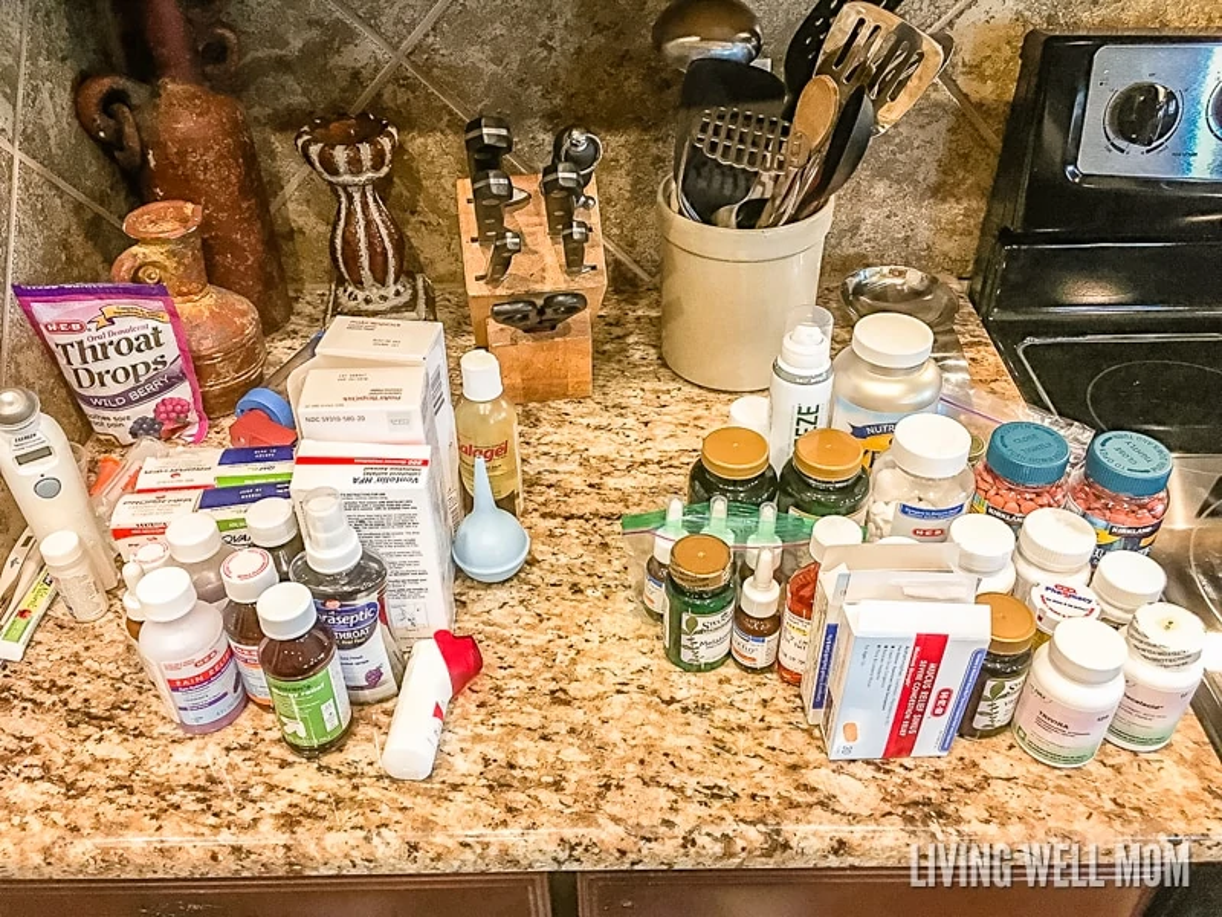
The direct distance between the brown ceramic jug at pixel (196,301) and the wooden knife block at pixel (533,281) works out to 1 ft.
The bag of throat drops is at a depth of 5 ft.
From where the picture was taken, the wooden knife block is about 5 ft away.
From the look of it, the brown ceramic jug at pixel (196,301) is 5 ft from the camera.
Comparing the spot at pixel (213,309) with the amber supplement bottle at pixel (303,671), the nearer to the camera is the amber supplement bottle at pixel (303,671).
